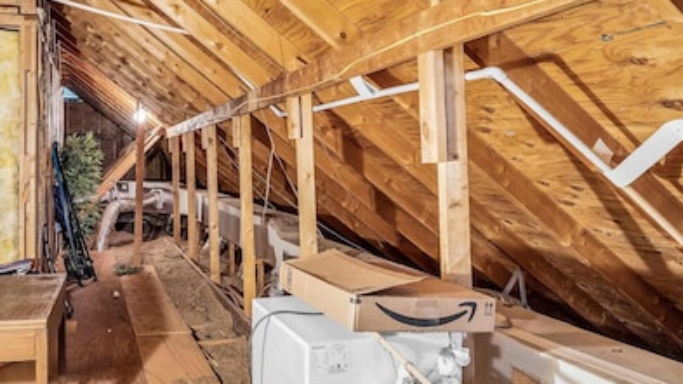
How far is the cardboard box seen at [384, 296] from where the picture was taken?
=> Around 137 cm.
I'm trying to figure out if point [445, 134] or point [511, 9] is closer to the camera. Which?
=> Point [511, 9].
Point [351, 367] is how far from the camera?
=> Around 137 cm.
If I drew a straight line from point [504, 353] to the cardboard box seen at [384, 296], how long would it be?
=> Around 60 cm.
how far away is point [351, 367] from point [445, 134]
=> Around 57 cm.
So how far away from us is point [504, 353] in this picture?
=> Around 175 cm.
